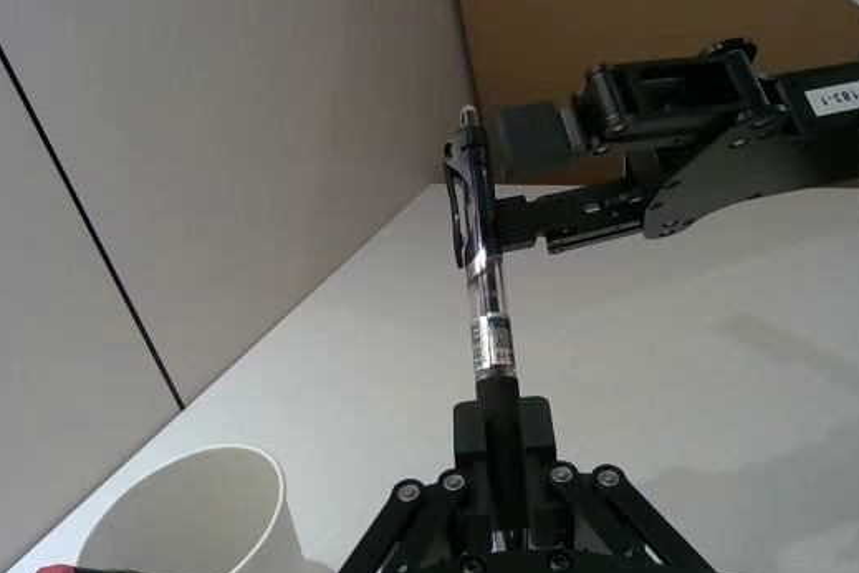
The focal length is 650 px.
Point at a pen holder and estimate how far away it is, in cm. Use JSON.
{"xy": [206, 517], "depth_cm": 32.0}
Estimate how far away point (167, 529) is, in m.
0.309
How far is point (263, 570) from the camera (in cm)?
27.0
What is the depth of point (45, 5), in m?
0.431
